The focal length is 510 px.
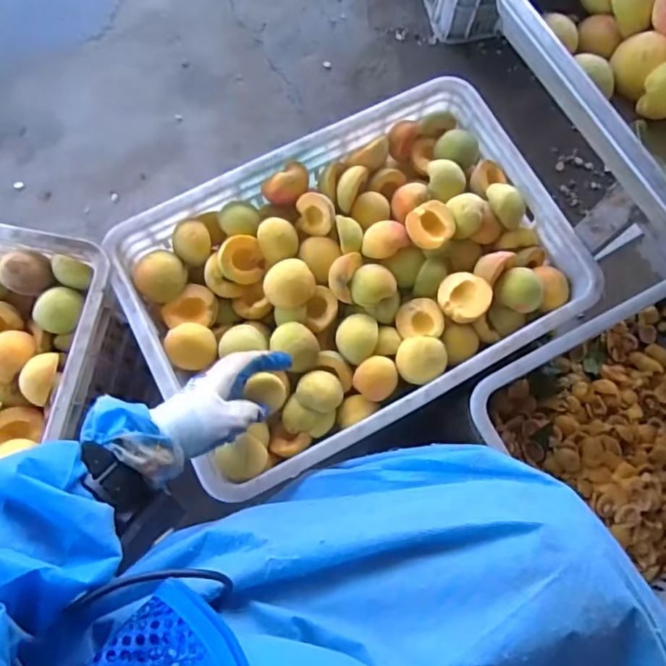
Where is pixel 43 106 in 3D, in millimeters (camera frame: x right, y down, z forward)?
(-561, -438, 982)

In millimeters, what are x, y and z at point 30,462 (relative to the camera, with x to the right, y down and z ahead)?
(-204, 88, 342)

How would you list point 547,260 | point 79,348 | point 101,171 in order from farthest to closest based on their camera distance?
point 101,171 → point 547,260 → point 79,348

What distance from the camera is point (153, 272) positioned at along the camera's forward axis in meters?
0.614

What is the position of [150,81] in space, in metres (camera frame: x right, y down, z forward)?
(-0.363, -0.502, 1.011)

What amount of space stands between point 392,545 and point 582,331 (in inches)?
16.39

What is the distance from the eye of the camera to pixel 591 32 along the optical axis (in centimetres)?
53.1

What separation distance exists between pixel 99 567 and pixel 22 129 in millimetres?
952

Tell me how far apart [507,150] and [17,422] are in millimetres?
685

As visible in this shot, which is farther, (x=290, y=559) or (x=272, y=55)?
(x=272, y=55)

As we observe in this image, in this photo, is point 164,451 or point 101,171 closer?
point 164,451

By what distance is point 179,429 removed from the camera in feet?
1.407

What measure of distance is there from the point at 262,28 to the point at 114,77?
1.045 ft

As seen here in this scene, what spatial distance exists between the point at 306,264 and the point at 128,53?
2.395 ft

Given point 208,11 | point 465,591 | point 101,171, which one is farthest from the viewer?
point 208,11

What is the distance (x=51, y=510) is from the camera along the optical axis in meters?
0.336

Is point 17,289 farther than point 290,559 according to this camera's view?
Yes

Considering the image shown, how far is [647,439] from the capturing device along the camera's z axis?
2.480 feet

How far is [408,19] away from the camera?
1098 millimetres

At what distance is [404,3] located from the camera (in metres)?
1.120

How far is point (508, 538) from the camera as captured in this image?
13.44 inches

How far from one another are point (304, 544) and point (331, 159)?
0.515m

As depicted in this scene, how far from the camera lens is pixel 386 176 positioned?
0.686 m
